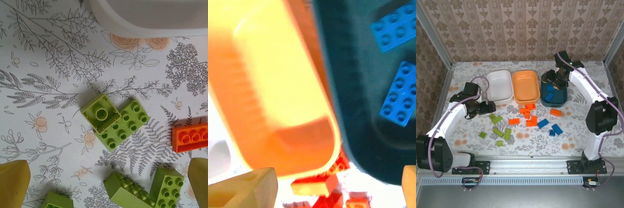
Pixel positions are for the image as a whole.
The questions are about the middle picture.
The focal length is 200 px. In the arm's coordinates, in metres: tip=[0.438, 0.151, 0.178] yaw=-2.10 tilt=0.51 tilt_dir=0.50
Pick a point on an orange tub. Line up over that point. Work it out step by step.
Orange tub: at (249, 64)
Spot straight below the gripper: (392, 110)
Gap right in the image ≈ -0.217 m
Gap up in the image ≈ 0.053 m
Image right, in the arm's axes = (cos(yaw), sin(yaw)) = (cos(-2.10), sin(-2.10)) = (-0.505, -0.863)
Image up, in the arm's axes = (-sin(yaw), cos(yaw)) = (0.863, -0.505)
Move = gap right · image right + gap up · image up = -0.217 · (-0.505, -0.863) + 0.053 · (0.863, -0.505) = (0.155, 0.161) m
Goal = tip + move = (0.438, 0.151) + (0.155, 0.161) = (0.593, 0.312) m
Length of the move = √(0.155² + 0.161²) = 0.223 m
Lined up to begin with (within 0.02 m)? 0.223 ≥ 0.02, so no
